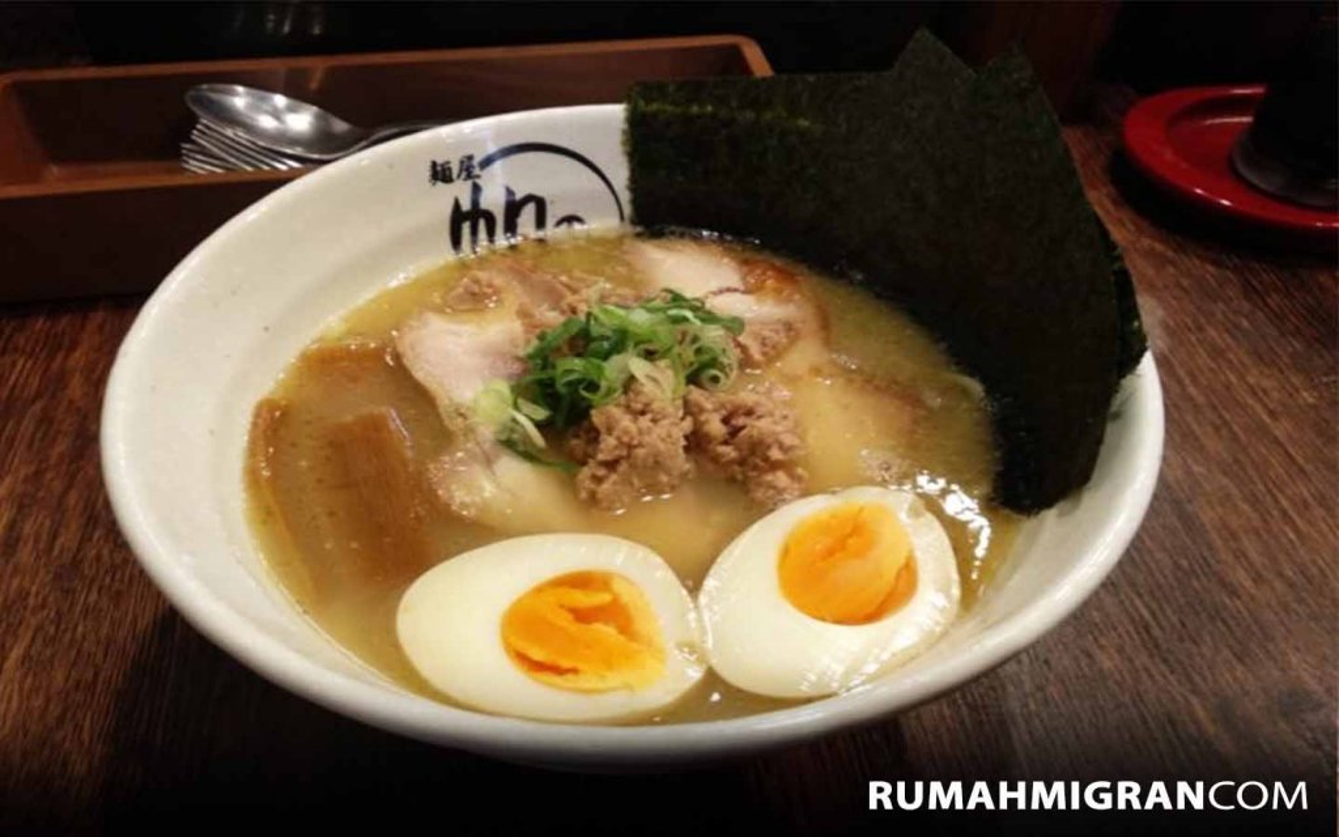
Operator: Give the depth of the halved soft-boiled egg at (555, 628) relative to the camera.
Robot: 23.3cm
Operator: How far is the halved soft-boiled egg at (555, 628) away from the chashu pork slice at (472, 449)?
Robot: 5.7cm
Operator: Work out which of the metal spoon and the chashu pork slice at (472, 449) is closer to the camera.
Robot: The chashu pork slice
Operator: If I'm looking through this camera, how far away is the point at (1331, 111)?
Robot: 39.1cm
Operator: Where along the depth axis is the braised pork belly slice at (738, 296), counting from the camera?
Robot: 32.0cm
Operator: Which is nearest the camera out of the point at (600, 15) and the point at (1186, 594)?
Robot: The point at (1186, 594)
